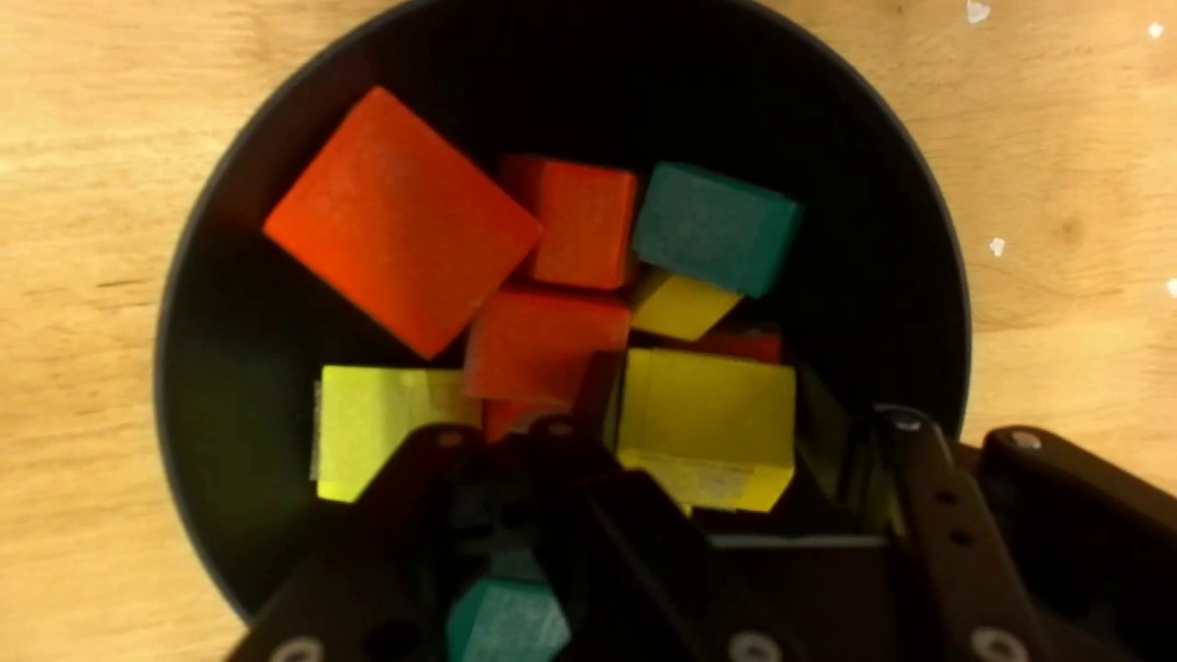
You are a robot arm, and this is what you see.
Of the orange-red block at pixel (394, 219) and the yellow block at pixel (680, 304), the larger object in real life is the orange-red block.
The side of the image the red block at pixel (577, 196) must move toward to reach the orange-red block at pixel (394, 219) is the left.
For the yellow-green block at pixel (709, 405) to get to the orange-red block at pixel (394, 219), it must be dragged across the image to the left.
If the orange-red block at pixel (394, 219) were picked up and set down at the yellow block at pixel (680, 304), it would have traveled across the image to the right.
Vertical direction in the photo, the yellow block at pixel (680, 304) to the yellow-green block at pixel (709, 405): down.
